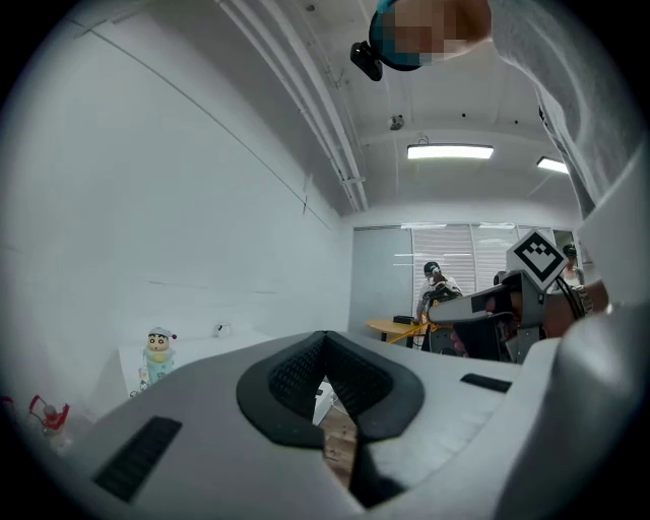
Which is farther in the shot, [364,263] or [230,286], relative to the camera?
[364,263]

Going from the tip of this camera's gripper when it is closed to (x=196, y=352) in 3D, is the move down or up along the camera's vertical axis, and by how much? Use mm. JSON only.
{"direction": "down", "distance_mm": 381}

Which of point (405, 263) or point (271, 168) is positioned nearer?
point (271, 168)

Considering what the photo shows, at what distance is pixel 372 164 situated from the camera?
261.4cm

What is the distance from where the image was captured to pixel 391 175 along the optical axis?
9.134 ft

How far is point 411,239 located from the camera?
8.092ft

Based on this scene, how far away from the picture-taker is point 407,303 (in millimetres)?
2239

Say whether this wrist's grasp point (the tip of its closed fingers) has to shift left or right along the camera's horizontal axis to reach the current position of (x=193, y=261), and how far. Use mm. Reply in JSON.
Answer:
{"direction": "left", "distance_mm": 709}

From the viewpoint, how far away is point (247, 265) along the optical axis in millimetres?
1025

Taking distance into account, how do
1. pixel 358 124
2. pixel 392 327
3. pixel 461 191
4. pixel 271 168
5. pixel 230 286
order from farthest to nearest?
pixel 461 191, pixel 358 124, pixel 392 327, pixel 271 168, pixel 230 286

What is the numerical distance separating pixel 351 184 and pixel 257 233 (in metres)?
1.857

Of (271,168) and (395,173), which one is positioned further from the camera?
(395,173)

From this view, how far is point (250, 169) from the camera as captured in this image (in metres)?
1.005

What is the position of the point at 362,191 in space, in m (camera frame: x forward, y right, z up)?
(2.338, 0.602, 1.091)

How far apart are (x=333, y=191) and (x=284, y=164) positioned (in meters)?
1.451

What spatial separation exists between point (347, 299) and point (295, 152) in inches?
90.73

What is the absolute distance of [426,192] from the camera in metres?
2.526

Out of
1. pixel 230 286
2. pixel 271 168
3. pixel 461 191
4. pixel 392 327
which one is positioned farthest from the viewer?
pixel 461 191

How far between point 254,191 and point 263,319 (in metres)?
1.011

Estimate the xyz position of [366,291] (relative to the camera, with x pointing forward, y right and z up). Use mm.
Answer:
(2549, 706, -578)

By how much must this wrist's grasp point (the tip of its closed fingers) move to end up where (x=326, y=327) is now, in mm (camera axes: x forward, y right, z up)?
(2160, 16, -1028)

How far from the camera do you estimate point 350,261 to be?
9.143 ft

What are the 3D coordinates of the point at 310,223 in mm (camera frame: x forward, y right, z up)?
(1894, -185, 435)

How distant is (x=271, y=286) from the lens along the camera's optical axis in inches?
49.15

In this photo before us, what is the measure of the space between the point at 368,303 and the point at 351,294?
12.70 inches

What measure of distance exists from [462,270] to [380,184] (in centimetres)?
225.6

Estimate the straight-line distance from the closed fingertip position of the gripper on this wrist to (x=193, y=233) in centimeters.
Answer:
92.4
